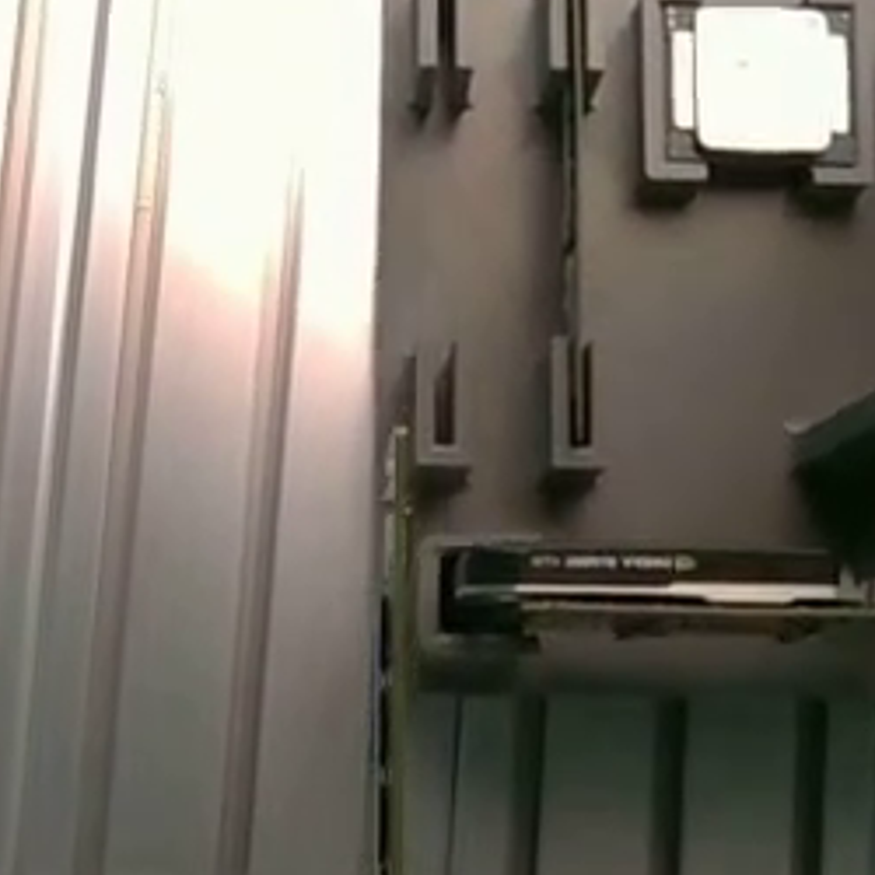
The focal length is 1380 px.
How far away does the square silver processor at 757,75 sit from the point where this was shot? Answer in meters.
0.384m.
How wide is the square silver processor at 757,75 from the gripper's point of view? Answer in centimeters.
5.1cm.
